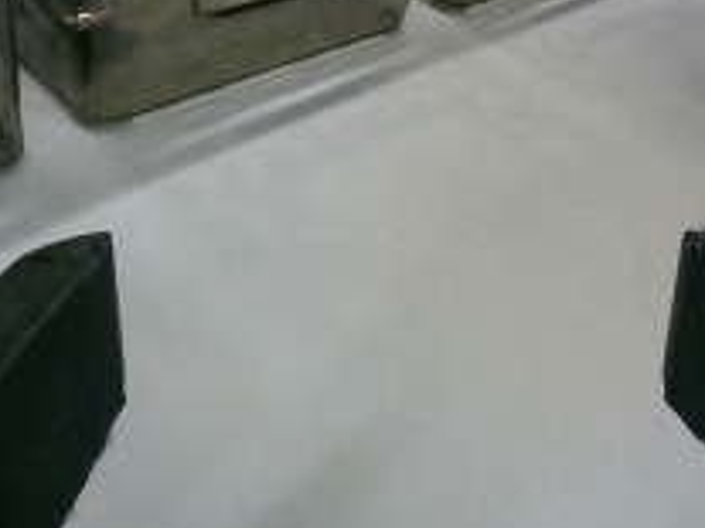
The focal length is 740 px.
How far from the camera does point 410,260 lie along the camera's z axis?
21.7cm

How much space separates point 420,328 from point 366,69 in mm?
125

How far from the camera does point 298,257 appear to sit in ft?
0.680

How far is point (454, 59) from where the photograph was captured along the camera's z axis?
304 mm

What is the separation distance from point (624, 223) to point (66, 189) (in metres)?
0.179

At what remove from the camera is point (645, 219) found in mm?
256

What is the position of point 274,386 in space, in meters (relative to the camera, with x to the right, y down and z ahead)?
(-0.019, 0.029, 0.177)

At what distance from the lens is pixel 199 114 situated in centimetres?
24.0

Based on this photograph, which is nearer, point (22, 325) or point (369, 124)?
point (22, 325)

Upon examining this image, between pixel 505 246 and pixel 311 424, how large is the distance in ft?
0.300

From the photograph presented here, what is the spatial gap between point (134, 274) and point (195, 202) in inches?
1.28

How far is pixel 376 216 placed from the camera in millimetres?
227

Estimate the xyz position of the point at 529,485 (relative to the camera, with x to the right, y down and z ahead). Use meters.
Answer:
(0.041, 0.051, 0.174)

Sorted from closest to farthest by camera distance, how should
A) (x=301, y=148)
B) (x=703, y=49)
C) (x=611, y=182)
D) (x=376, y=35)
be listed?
1. (x=301, y=148)
2. (x=611, y=182)
3. (x=376, y=35)
4. (x=703, y=49)

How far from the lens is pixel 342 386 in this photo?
181mm

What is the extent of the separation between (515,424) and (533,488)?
1.7 centimetres

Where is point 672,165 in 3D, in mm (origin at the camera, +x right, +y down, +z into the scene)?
(124, -38, 287)

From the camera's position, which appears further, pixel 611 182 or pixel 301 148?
pixel 611 182

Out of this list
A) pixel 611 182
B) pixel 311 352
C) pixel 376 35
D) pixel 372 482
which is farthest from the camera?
pixel 376 35

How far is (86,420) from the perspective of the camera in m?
0.083

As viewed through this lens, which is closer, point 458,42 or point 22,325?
point 22,325

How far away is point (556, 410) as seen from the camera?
0.627 feet

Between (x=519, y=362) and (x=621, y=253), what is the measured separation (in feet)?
0.217
